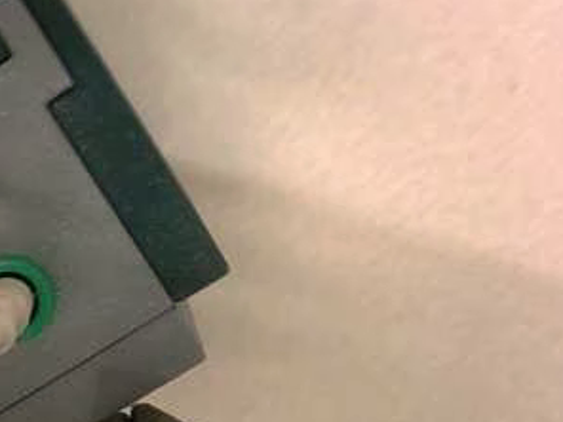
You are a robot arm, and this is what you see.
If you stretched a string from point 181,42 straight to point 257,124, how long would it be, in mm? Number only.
27

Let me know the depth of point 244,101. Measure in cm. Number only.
20.6

